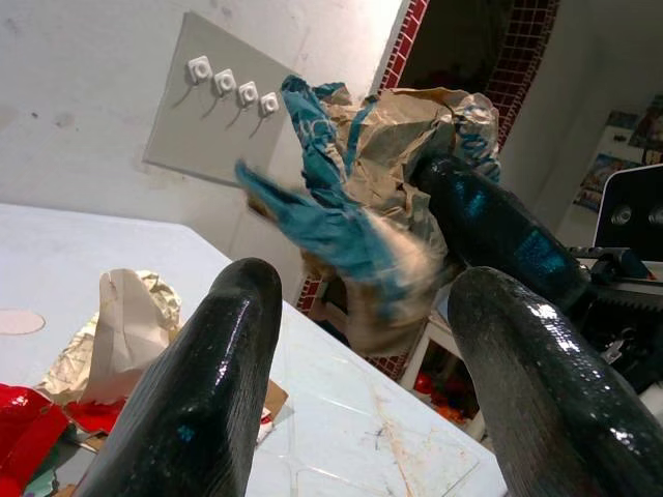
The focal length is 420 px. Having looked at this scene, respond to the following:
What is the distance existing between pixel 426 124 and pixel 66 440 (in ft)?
1.040

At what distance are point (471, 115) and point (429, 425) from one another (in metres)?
0.450

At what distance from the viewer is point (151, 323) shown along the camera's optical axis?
1.020 ft

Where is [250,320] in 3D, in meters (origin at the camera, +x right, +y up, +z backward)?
(-0.015, -0.012, -0.071)

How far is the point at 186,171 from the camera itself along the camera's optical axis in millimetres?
879

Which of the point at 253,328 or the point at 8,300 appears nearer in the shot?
the point at 253,328

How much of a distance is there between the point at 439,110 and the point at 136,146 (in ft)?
2.615

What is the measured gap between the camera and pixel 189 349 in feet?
0.209

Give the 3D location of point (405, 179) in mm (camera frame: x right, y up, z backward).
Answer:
(23, 23, -135)

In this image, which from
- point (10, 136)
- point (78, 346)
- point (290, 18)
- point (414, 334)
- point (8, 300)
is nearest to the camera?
point (414, 334)

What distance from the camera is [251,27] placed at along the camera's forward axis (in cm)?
85.7

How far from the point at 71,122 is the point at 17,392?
2.032 ft

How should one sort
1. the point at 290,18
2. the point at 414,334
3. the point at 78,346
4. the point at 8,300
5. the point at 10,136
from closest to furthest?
1. the point at 414,334
2. the point at 78,346
3. the point at 8,300
4. the point at 10,136
5. the point at 290,18

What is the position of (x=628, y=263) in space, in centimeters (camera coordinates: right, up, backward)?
(9.6, -0.4, -13.4)

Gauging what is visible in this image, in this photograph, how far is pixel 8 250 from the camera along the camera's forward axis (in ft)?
1.772

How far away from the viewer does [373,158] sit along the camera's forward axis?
5.22 inches

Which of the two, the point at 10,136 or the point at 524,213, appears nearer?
the point at 524,213

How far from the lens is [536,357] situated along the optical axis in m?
0.065

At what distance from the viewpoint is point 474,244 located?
132 mm

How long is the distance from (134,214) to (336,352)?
1.729 feet

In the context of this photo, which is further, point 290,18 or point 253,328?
point 290,18

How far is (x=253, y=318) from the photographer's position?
0.073 metres

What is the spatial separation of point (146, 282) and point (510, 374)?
1.079 feet
